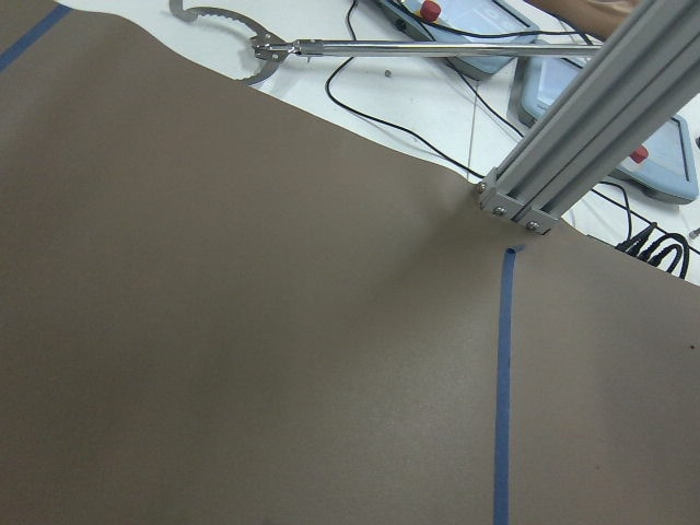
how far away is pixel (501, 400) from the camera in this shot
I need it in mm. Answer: It's 341 mm away.
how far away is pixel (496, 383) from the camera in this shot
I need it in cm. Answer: Pixel (496, 383) sits about 34.7 cm away.
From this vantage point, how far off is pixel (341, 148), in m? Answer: 0.419 m, roughly.
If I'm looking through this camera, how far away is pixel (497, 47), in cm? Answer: Roughly 70.6 cm.
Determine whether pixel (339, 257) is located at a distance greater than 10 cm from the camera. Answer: yep
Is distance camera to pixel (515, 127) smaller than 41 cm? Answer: nope
